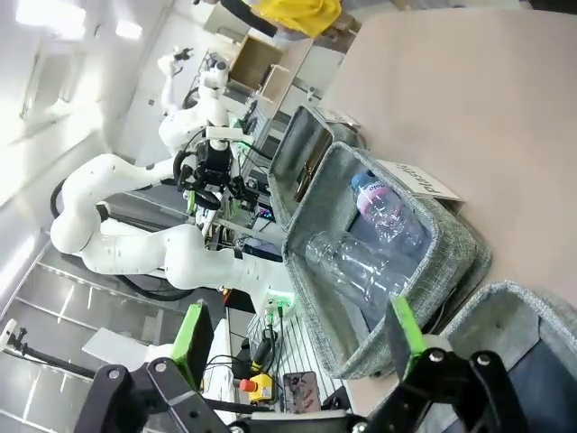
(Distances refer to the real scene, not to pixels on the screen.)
how far pixel (429, 264) from pixel (526, 125)
Around 0.207 metres.
Which has the lower depth value, pixel (307, 41) or pixel (526, 125)?
Looks like pixel (526, 125).
In terms of distance to the camera, which is greater: pixel (499, 326) or pixel (68, 391)?
That would be pixel (68, 391).
the depth at pixel (141, 46)?
Roughly 4.170 metres from the viewpoint.
Pixel (429, 264) is how far from the camera?
It's roughly 0.274 metres from the lens.
Does pixel (537, 238) lie beyond 0.1 metres of the camera?
yes
